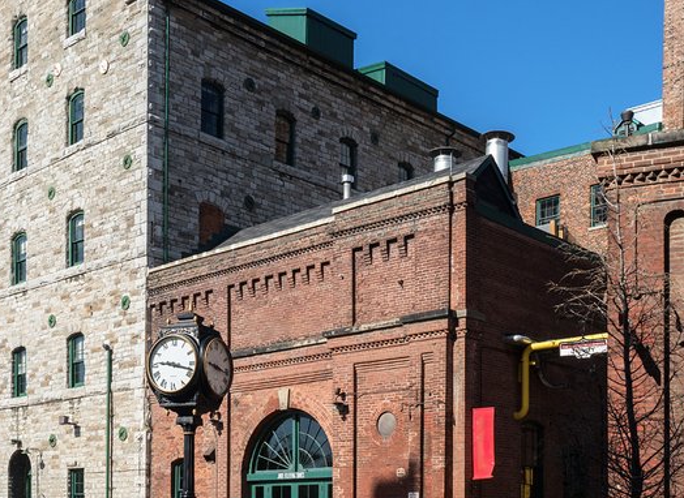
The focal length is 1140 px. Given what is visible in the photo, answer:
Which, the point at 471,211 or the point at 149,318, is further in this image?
the point at 149,318

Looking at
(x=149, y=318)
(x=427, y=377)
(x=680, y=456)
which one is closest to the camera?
(x=680, y=456)

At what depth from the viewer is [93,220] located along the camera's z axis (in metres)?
32.2

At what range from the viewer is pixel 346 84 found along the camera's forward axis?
37.5 meters

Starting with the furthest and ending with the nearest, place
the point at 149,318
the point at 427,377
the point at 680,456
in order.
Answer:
the point at 149,318, the point at 427,377, the point at 680,456

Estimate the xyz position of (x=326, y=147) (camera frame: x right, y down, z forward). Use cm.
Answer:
(-48, -326, 3672)

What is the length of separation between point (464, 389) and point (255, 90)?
15.2 meters

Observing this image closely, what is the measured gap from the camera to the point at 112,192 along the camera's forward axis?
3157cm

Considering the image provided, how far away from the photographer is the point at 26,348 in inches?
1371

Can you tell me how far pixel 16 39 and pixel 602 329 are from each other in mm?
21612

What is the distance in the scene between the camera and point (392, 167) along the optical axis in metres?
39.0

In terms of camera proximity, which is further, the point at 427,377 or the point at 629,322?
the point at 427,377

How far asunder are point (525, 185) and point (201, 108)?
501 inches

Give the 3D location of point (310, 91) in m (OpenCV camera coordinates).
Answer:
(-1.02, -5.02, 36.32)

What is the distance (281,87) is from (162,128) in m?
5.53

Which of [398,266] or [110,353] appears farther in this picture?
[110,353]

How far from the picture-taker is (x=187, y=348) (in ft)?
48.6

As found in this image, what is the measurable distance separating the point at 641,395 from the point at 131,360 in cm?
1842

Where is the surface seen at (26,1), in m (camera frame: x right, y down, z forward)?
(-10.31, -8.09, 36.99)

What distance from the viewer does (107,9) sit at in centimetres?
3286

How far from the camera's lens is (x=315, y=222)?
2555 centimetres

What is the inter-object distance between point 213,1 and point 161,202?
256 inches

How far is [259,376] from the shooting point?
26534 millimetres
